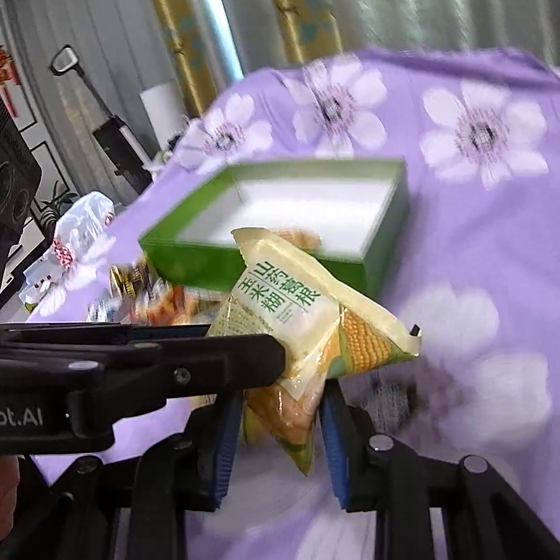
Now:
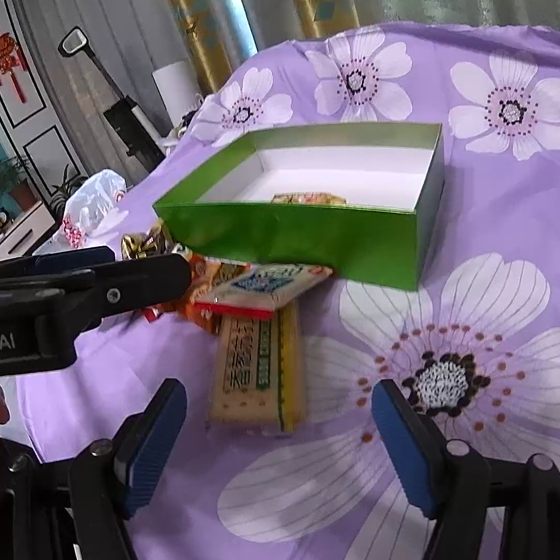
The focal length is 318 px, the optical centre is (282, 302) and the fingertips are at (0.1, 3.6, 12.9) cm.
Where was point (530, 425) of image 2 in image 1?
[473, 444]
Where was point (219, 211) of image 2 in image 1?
[195, 250]
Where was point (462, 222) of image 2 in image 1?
[421, 251]
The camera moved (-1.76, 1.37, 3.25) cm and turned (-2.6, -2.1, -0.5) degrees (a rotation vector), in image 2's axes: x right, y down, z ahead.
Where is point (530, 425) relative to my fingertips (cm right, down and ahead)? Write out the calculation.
Match in image 1: (473, 444)
Lens distortion: too large to triangulate
Estimated depth ≈ 12.6 cm
Right of the camera ≈ 13.8 cm
Down from the camera ≈ 6.9 cm
From the fingertips = (right, down, depth) − fingertips = (13.8, 6.9, 12.6) − (0.1, 3.6, 12.9) = (13.7, 3.3, -0.3) cm
Would the fingertips close on that exact spot? no
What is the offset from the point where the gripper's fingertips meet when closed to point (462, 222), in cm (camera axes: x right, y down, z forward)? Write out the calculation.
Match in image 1: (421, 251)
Lens distortion: too large to triangulate
Estimated depth ≈ 25.7 cm
Right of the camera ≈ 16.8 cm
Down from the camera ≈ -7.4 cm
From the fingertips = (right, down, depth) − fingertips = (16.8, -7.4, 25.7) − (0.1, 3.6, 12.9) = (16.7, -11.0, 12.8) cm
Would the fingertips close on that exact spot? no
